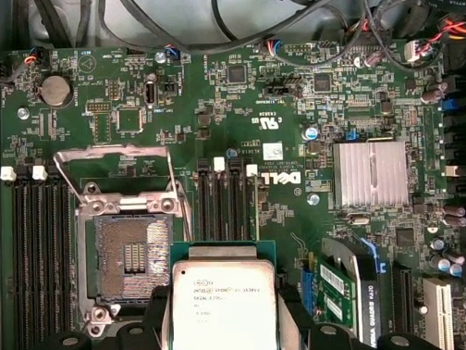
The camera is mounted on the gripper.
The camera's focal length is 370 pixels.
1. Looking at the picture, would you say the green motherboard seen at (256, 109) is left or right of the finned silver heatsink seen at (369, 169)?
left
2. Is the finned silver heatsink broader than 11 centimetres?
nope
3. Image question: is the green motherboard seen at (256, 109) up or down from the finned silver heatsink?
up
